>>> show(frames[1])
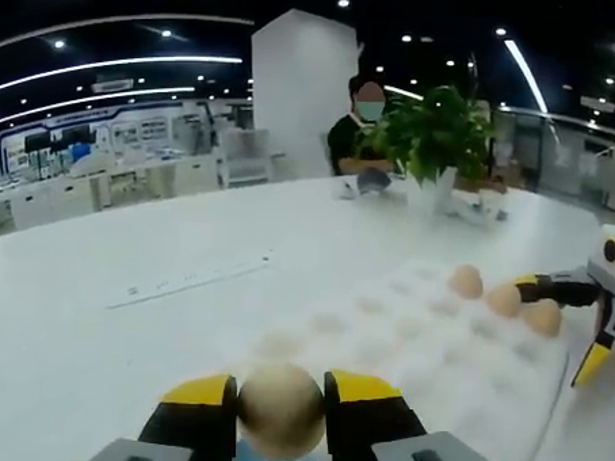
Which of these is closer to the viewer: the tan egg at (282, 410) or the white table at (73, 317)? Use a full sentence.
When the tan egg at (282, 410) and the white table at (73, 317) are compared by distance to the camera, the closer is the tan egg.

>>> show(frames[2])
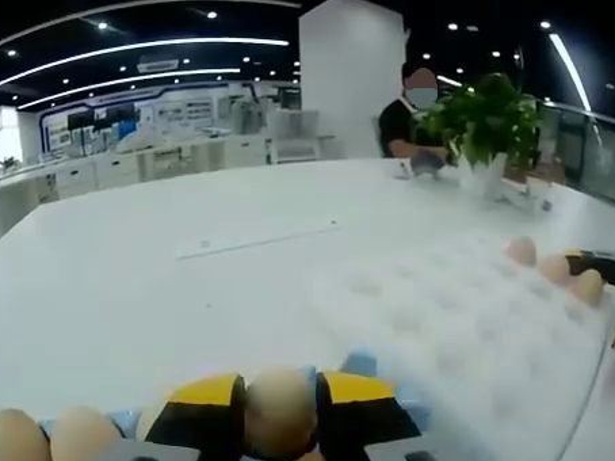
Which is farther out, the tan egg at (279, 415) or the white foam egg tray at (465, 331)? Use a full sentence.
Between the tan egg at (279, 415) and the white foam egg tray at (465, 331), the more distant from the lens is the white foam egg tray.

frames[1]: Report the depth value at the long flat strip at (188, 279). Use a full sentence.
The distance from the camera to the long flat strip at (188, 279) is 362mm.

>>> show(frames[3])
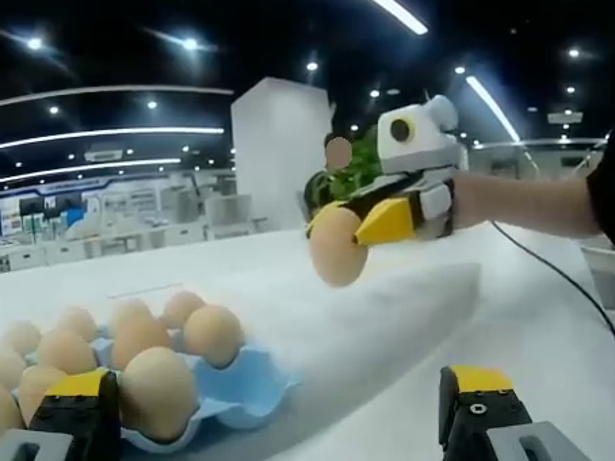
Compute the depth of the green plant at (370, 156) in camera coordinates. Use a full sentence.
The camera depth at the green plant at (370, 156) is 791mm.

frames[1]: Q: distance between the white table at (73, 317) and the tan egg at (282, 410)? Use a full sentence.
The white table at (73, 317) and the tan egg at (282, 410) sit about 316mm from each other.

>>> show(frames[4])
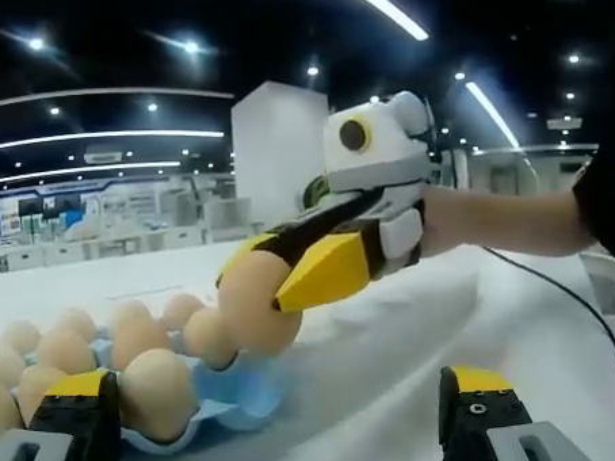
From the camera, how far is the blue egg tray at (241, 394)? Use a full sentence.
Relative to the camera, the blue egg tray at (241, 394) sits at a depth of 129mm.

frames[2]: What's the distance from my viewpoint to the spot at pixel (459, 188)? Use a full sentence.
The distance from the camera to the spot at pixel (459, 188) is 759mm.

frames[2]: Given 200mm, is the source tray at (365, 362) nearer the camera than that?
yes

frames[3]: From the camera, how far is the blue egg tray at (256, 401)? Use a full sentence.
The blue egg tray at (256, 401) has a depth from the camera of 124mm.

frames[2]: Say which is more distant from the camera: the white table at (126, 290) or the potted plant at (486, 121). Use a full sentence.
Out of the white table at (126, 290) and the potted plant at (486, 121), the one further from the camera is the potted plant.

